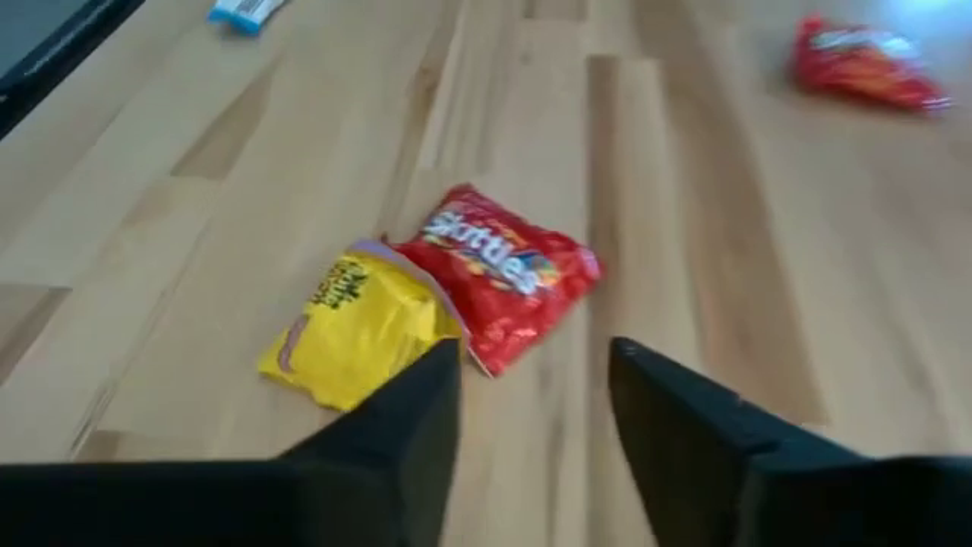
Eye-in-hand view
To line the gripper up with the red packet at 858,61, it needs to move 19.6 cm right.
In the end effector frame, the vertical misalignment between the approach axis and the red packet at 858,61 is 7.1 cm up.
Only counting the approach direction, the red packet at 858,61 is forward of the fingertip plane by 20.9 cm.
